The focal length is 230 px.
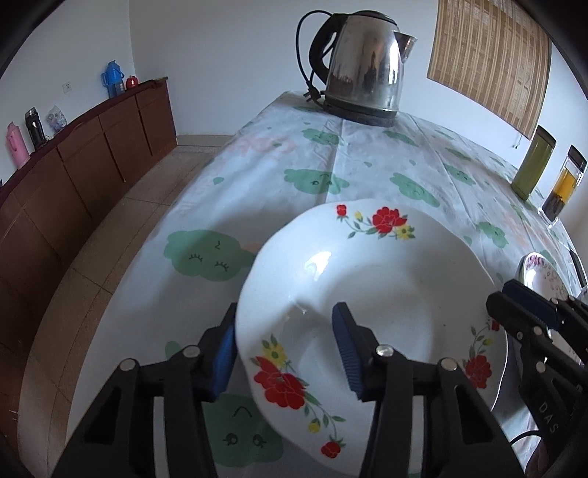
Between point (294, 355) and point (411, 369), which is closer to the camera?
point (411, 369)

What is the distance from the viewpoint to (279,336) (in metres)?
0.11

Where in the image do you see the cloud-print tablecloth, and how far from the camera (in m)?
(367,157), 0.263 m

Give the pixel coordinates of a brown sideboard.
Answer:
(92,157)

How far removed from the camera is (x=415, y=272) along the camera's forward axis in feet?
0.48

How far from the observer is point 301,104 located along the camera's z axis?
0.41 meters

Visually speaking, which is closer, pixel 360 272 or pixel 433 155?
pixel 360 272

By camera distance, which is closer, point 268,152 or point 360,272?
point 360,272

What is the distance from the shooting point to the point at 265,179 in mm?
217

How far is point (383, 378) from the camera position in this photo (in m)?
0.06

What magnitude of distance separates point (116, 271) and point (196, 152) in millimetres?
1306

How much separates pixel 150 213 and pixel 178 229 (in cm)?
143.6

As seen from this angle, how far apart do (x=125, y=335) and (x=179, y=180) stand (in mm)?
1712

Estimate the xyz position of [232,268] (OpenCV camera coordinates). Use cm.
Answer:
(-3.8, 1.2, 15.2)

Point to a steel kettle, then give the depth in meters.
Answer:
(363,70), 0.294 meters

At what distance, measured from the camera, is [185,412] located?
4.6 cm

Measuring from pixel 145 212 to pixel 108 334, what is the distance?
59.90 inches

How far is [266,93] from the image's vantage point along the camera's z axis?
4.670 ft

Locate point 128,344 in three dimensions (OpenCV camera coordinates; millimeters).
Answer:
(-103, 61, 110)

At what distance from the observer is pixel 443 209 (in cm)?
20.9
